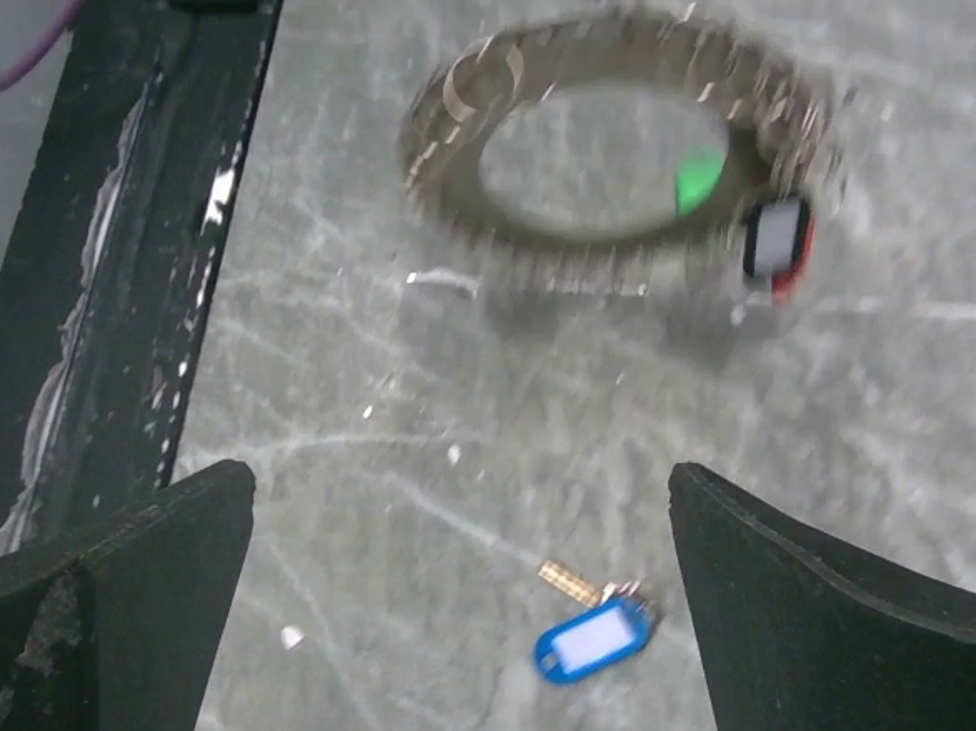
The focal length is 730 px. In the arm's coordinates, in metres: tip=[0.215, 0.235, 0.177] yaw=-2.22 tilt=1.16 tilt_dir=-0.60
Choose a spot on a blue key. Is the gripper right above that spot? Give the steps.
Blue key: pixel (603, 636)
Going straight down, the gripper lands at: (518, 549)
Error right in the picture ≈ 0.035 m
Error up in the picture ≈ -0.036 m
Picture right, in the arm's axes = (cos(yaw), sin(yaw)) = (cos(-2.22), sin(-2.22)) = (-0.605, -0.797)
Picture up, in the arm's axes = (-sin(yaw), cos(yaw)) = (0.797, -0.605)
Move = error right × picture right + error up × picture up = 0.035 × (-0.605, -0.797) + (-0.036) × (0.797, -0.605) = (-0.050, -0.006) m
New position = tip + move = (0.215, 0.235) + (-0.050, -0.006) = (0.165, 0.229) m
Distance to move = √((-0.050)² + (-0.006)²) = 0.050 m
Lined up (within 0.02 m)? 0.050 ≥ 0.02, so no
